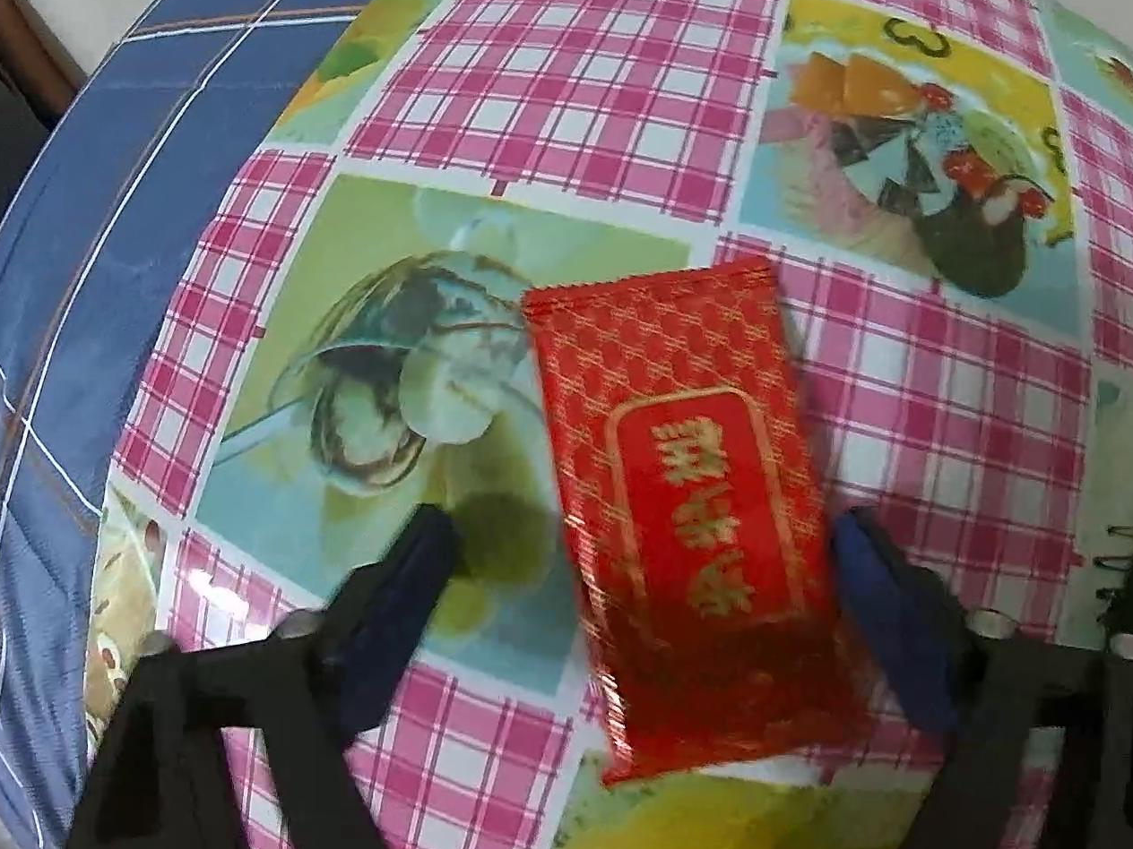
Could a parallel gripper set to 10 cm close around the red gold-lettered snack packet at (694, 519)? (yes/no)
yes
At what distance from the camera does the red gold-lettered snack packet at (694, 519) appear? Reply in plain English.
The red gold-lettered snack packet at (694, 519) lies at roughly 0.110 m from the camera.
